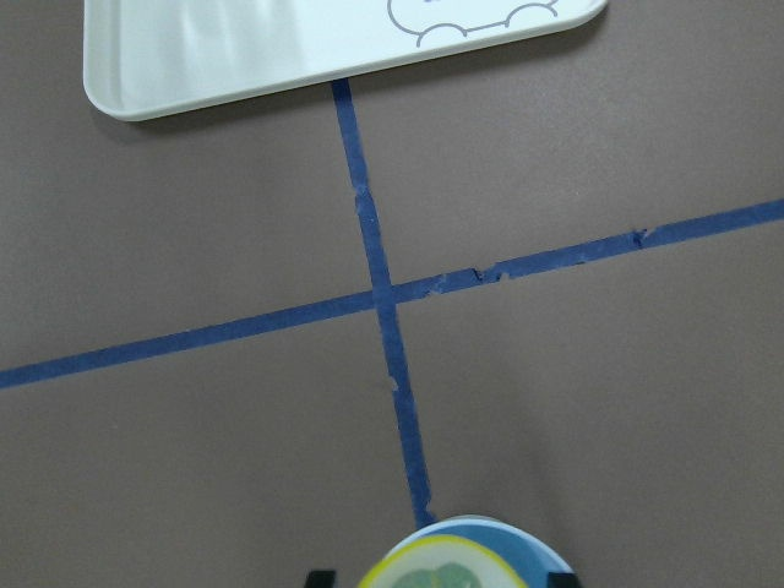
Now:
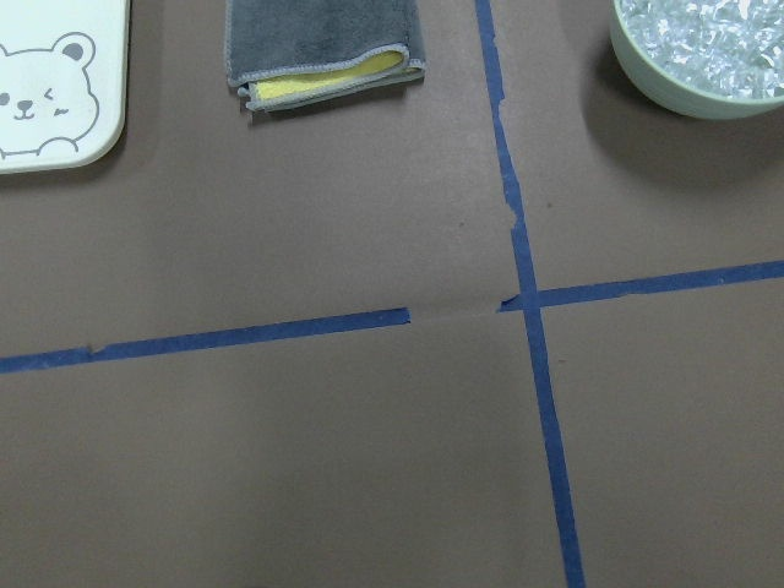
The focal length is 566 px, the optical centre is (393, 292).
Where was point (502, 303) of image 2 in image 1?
out of view
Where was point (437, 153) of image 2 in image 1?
out of view
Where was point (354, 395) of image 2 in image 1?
out of view
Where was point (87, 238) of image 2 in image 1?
[594, 110]
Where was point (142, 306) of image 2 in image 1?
[690, 179]
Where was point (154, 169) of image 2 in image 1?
[656, 25]
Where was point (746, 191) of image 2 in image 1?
out of view
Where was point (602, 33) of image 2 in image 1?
out of view
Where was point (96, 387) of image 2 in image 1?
[658, 278]
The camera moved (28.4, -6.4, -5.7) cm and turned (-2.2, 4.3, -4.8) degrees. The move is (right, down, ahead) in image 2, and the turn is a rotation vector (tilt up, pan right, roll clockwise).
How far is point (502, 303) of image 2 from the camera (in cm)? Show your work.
Match in image 1: out of view, so can't triangulate
Depth ≈ 33.5 cm
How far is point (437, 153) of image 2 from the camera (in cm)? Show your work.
Match in image 1: out of view, so can't triangulate
Depth ≈ 35.7 cm
